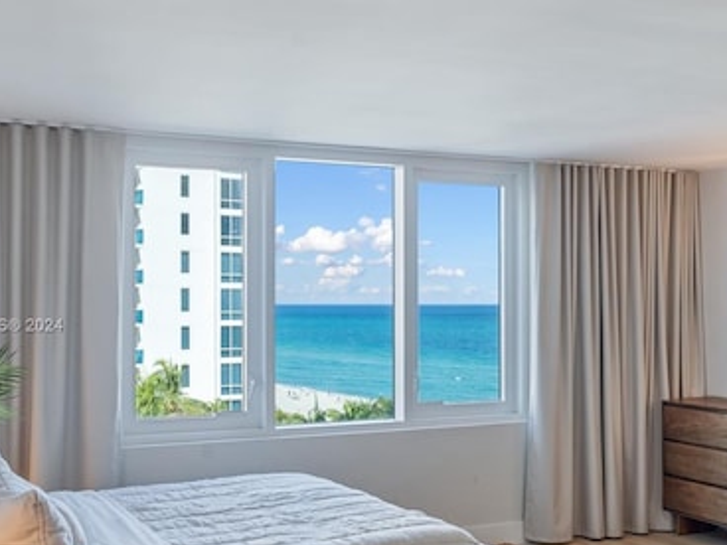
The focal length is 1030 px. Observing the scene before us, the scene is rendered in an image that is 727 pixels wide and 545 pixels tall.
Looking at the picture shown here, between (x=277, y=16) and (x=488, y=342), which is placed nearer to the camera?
(x=277, y=16)

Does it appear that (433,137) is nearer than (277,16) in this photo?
No

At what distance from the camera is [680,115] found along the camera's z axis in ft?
15.1

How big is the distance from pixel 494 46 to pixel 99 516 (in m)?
2.33

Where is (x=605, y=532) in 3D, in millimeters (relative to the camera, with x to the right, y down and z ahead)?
(1484, 1595, 6144)

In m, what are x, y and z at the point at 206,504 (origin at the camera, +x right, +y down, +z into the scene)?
(-0.66, 0.98, 4.36)

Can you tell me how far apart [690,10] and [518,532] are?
396cm

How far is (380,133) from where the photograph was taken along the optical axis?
5.26 metres

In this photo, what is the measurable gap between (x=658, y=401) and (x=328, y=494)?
273 cm

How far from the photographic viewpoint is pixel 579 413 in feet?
20.5

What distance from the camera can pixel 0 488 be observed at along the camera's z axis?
3.34m

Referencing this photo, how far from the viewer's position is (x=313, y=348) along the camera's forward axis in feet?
20.5

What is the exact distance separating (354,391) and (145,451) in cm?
140

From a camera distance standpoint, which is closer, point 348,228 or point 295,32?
point 295,32

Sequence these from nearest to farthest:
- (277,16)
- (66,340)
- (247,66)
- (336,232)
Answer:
(277,16)
(247,66)
(66,340)
(336,232)

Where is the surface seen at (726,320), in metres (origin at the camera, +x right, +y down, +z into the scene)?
(2.32, 0.31, 6.42)

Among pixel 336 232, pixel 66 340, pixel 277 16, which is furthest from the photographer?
pixel 336 232

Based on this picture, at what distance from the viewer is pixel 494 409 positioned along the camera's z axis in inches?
248

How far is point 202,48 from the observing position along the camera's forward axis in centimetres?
355

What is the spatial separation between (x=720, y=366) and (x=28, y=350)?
416 cm

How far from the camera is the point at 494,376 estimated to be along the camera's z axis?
251 inches

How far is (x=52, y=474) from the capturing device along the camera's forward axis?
16.4 feet

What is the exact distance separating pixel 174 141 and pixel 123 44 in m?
1.98
